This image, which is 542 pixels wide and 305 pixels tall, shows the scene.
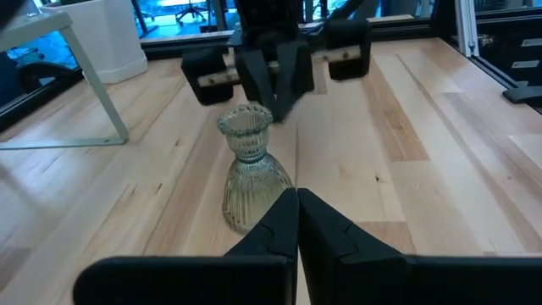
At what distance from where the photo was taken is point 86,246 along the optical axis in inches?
9.45

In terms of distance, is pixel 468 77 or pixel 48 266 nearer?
pixel 48 266

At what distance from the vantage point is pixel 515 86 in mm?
370

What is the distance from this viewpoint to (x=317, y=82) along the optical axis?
1.471 feet

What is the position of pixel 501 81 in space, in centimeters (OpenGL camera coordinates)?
(32.4, 10.4, -38.3)

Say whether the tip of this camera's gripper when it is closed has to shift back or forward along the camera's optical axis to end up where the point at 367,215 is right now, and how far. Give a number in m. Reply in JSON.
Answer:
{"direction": "forward", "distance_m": 0.123}

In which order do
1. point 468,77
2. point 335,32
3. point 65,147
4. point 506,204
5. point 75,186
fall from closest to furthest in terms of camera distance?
point 506,204, point 335,32, point 75,186, point 65,147, point 468,77

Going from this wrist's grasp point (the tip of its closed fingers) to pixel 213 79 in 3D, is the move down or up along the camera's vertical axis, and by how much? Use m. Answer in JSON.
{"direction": "up", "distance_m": 0.102}

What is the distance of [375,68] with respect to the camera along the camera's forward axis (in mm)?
469

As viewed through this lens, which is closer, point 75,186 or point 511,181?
point 511,181

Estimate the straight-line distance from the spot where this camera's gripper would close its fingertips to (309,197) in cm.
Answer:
1.6

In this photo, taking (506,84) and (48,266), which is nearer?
(48,266)

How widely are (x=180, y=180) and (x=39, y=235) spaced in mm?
136

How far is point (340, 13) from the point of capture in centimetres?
54.4

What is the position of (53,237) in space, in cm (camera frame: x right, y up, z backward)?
(-20.3, -7.6, -25.1)

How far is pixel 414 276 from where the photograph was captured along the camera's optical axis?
0.04 m

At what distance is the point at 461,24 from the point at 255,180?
49.8 cm

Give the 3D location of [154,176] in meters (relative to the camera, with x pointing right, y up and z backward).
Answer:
(-0.132, -0.023, -0.304)

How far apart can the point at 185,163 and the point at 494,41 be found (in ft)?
2.07

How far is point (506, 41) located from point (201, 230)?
66.6 cm

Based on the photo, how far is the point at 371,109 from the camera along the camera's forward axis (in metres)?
0.36

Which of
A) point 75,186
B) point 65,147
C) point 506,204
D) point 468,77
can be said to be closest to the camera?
point 506,204

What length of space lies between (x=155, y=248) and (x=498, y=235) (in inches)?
10.68

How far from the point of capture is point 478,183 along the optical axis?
24.7 centimetres

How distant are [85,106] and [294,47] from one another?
405 millimetres

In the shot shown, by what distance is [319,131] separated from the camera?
33.8cm

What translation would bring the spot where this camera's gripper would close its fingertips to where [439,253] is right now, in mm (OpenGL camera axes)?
(112, -53, -90)
